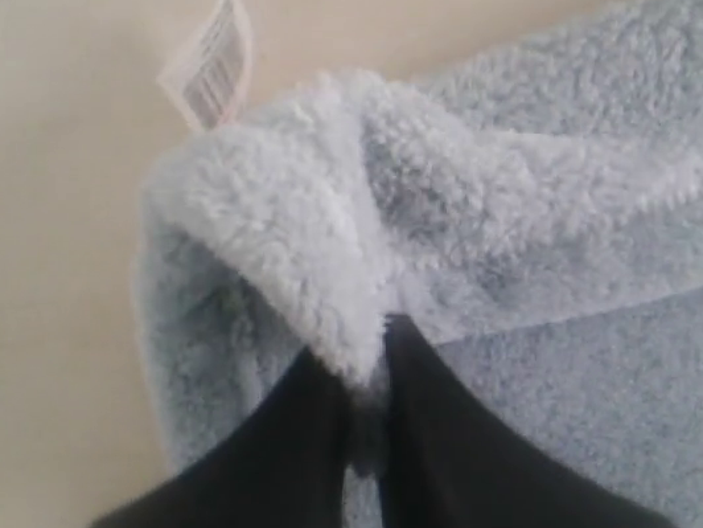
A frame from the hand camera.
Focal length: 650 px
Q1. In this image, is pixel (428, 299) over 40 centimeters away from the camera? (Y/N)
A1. N

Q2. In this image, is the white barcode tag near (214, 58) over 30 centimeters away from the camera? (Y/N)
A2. N

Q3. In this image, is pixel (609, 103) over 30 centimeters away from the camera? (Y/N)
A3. N

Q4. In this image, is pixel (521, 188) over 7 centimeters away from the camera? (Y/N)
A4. Y

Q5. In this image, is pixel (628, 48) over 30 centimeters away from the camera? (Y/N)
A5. N

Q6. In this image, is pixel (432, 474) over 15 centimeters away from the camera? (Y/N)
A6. N

